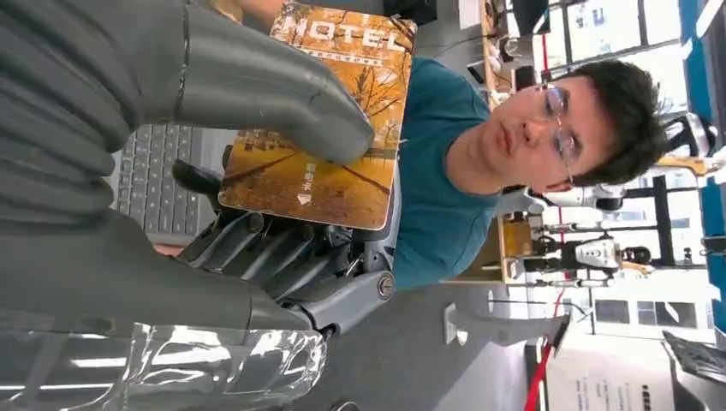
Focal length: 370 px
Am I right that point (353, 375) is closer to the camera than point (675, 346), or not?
yes
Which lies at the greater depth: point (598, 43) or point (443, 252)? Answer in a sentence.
Between point (598, 43) and point (443, 252), the greater distance from the camera belongs to point (598, 43).
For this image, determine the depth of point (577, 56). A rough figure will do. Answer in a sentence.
As far as I can tell, point (577, 56) is 4.0 metres from the camera.
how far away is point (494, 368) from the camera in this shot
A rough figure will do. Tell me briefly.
In camera coordinates, point (494, 368) has a depth of 4.1 metres.
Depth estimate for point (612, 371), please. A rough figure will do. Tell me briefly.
Measured from the camera, point (612, 371) is 4.4 metres away.
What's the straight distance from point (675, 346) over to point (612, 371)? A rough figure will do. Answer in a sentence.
A string stretched from point (675, 346) to point (612, 371) would measure 1.5 metres.
